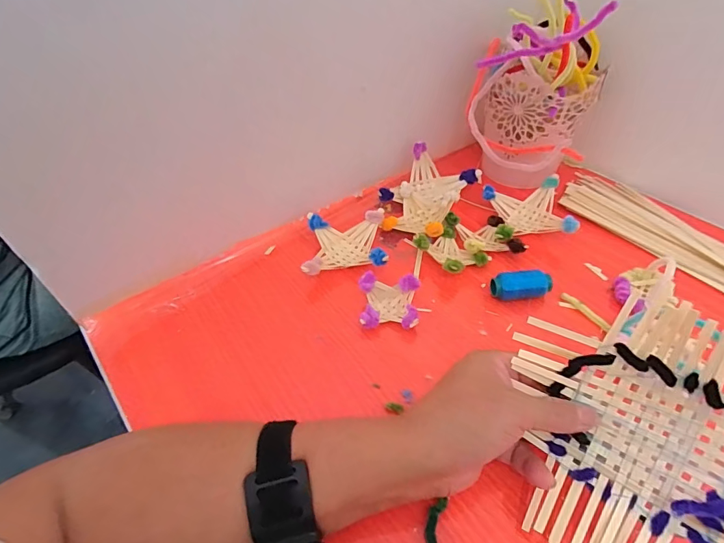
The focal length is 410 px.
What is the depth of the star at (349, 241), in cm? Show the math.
Opposite edges: (307, 217), (384, 217)
Physical span ≈ 8.2 cm
Apparent span = 384 - 307 = 77 px
Distance from the camera = focal length × physical span / apparent span = 410 × 8.2 / 77 = 43.7 cm
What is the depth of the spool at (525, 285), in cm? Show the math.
Opposite edges: (489, 288), (552, 282)
Physical span ≈ 6.1 cm
Apparent span = √((552 - 489)² + (288 - 282)²) = 63 px
Distance from the camera = focal length × physical span / apparent span = 410 × 6.1 / 63 = 39.7 cm
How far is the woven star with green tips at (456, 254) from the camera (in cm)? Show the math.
Opposite edges: (439, 236), (483, 266)
Physical span ≈ 5.6 cm
Apparent span = √((483 - 439)² + (266 - 236)²) = 53 px
Distance from the camera = focal length × physical span / apparent span = 410 × 5.6 / 53 = 43.3 cm
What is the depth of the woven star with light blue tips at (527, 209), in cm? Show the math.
Opposite edges: (483, 188), (579, 228)
Physical span ≈ 11.7 cm
Apparent span = √((579 - 483)² + (228 - 188)²) = 104 px
Distance from the camera = focal length × physical span / apparent span = 410 × 11.7 / 104 = 46.1 cm
